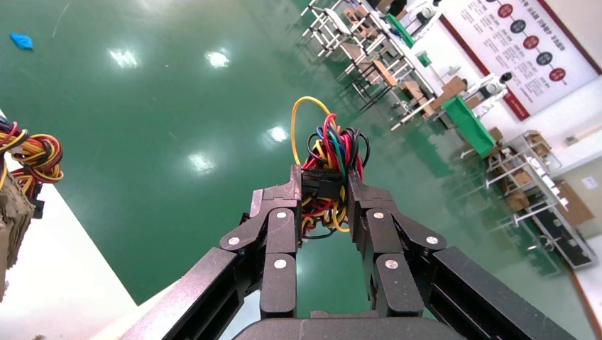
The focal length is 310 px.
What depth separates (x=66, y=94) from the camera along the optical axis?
3.443ft

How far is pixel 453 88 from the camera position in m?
2.921

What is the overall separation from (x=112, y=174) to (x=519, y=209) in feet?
12.483

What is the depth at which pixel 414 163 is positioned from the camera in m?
2.410

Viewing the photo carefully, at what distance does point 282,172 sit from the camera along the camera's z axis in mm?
1564

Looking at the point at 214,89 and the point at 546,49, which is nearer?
the point at 214,89

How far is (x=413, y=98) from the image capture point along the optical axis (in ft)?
9.730

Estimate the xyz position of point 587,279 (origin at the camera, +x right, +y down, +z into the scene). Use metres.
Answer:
(2.927, 1.093, 3.160)

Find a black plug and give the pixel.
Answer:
(316, 185)

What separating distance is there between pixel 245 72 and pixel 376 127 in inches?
41.71

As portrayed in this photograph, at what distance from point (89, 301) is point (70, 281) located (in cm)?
3.8

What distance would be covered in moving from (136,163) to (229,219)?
0.386 metres

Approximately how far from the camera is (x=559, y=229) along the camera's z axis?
323.0 cm

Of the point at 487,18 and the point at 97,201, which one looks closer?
the point at 97,201

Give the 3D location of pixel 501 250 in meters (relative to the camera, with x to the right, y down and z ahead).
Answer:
(1.620, 0.629, 2.505)

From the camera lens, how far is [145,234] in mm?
957

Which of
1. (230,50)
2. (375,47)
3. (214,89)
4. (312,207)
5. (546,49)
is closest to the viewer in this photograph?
(312,207)

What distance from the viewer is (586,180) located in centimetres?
318.0
